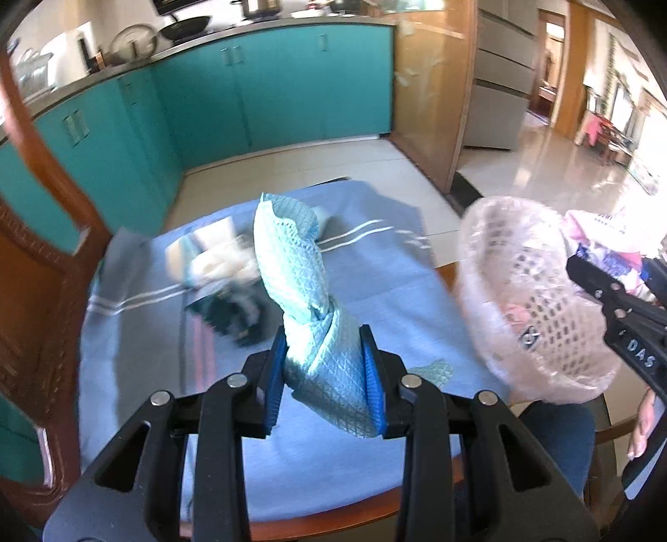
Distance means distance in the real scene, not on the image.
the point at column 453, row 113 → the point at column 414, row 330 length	101.6 centimeters
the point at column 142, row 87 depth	69.9 centimeters
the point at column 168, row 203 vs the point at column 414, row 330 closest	the point at column 414, row 330
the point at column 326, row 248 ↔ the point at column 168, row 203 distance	112.8 centimeters
